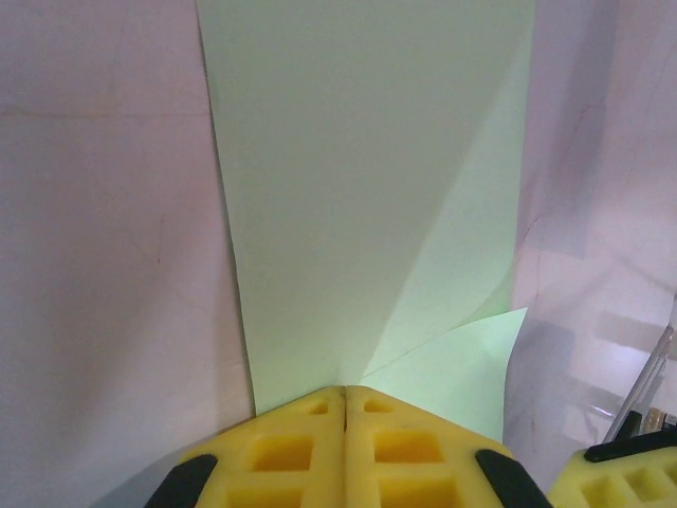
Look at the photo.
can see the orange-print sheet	No.
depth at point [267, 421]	7.4 cm.
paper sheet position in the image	[360, 191]
